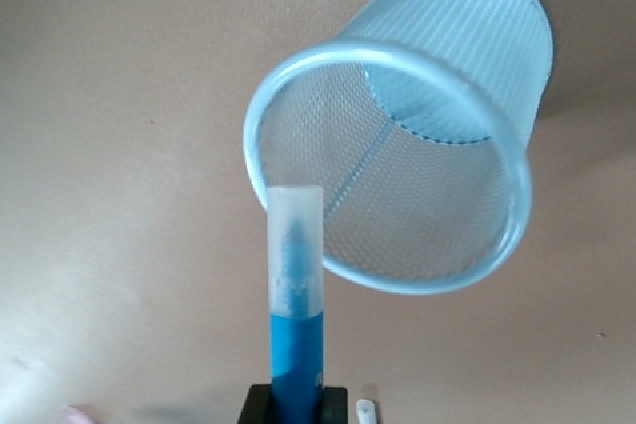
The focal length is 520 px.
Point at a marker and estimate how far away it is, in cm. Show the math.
Pixel: (296, 350)
Opposite edges: (271, 367), (323, 366)
Apparent span = sqrt((323 - 271)**2 + (367 - 366)**2) = 52 px
Physical span ~ 1.4 cm
Distance = focal length * physical span / apparent span = 520 * 1.4 / 52 = 14.0 cm
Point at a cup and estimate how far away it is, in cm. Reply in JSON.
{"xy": [439, 136], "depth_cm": 24.1}
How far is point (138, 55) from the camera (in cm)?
29.4
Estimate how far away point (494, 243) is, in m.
0.16
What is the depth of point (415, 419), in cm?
44.0
